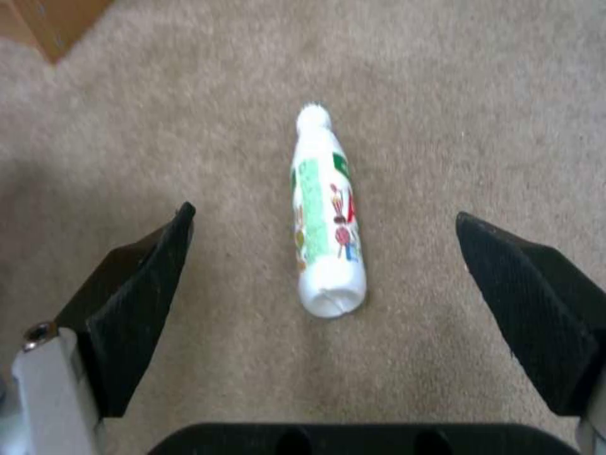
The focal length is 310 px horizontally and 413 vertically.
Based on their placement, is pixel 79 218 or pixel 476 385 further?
pixel 79 218

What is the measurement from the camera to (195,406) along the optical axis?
21.2 centimetres

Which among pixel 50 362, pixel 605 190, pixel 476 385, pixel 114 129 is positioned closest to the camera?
pixel 50 362

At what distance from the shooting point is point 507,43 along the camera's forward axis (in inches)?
13.41

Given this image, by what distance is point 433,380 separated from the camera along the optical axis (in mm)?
206

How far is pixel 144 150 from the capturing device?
1.027ft

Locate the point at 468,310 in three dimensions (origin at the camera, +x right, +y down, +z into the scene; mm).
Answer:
(121, 46, 223)

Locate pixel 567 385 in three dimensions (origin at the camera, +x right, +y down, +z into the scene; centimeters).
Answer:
(6.4, 2.9, 7.3)

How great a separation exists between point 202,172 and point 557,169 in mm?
323

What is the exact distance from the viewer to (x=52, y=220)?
0.939ft

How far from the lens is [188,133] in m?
0.317

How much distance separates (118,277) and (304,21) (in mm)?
358

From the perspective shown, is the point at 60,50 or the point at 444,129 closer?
the point at 444,129

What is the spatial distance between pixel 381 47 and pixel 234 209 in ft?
0.725

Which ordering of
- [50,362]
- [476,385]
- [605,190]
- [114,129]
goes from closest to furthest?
1. [50,362]
2. [476,385]
3. [605,190]
4. [114,129]

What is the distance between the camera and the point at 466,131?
0.968 ft

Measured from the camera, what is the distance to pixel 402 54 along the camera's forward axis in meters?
0.344

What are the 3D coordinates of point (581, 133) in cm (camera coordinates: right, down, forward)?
(25.9, -6.5, 28.2)

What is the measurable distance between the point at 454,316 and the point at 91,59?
449 mm

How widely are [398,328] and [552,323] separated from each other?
0.495ft

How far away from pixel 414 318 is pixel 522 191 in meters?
0.135

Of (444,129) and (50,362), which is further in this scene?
(444,129)

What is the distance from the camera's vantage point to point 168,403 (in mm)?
212
